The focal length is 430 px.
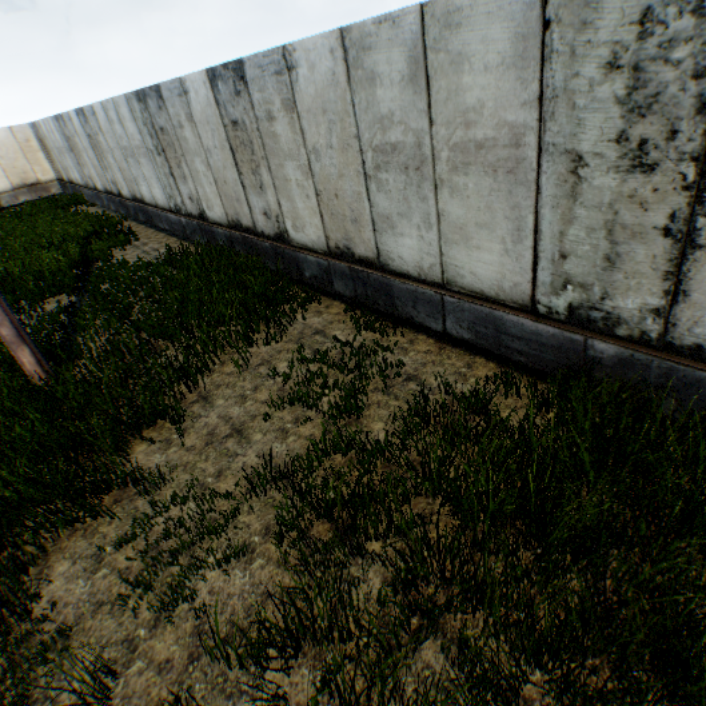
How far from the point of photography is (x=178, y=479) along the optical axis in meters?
4.73

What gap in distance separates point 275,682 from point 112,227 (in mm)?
15476

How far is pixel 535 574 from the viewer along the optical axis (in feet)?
10.4

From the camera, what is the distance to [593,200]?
3464 millimetres

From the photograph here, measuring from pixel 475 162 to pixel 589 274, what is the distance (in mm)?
1562

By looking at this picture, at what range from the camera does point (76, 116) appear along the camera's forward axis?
596 inches

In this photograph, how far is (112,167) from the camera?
14.7 meters

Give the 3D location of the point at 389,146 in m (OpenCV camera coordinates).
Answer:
(0.44, -2.45, 4.90)

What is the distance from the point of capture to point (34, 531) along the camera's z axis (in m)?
4.40

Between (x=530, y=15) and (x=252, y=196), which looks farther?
(x=252, y=196)

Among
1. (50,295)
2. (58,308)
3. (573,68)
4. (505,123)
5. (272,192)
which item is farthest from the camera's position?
(50,295)

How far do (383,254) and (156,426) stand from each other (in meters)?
3.72

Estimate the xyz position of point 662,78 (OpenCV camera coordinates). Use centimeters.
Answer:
(214, -190, 272)

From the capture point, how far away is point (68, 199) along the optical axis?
21.3 m

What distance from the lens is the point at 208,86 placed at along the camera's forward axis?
736 centimetres

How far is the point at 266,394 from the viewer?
5682 mm

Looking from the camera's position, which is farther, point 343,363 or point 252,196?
point 252,196

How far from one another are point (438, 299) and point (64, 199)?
70.9 feet

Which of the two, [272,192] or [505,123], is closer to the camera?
[505,123]

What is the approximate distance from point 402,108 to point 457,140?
0.79 m

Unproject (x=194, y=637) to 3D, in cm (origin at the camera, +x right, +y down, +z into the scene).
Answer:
(-116, 210, 336)

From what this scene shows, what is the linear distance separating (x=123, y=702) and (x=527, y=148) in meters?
5.26

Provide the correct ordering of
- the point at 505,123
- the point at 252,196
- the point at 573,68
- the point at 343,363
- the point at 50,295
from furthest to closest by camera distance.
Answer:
the point at 50,295, the point at 252,196, the point at 343,363, the point at 505,123, the point at 573,68
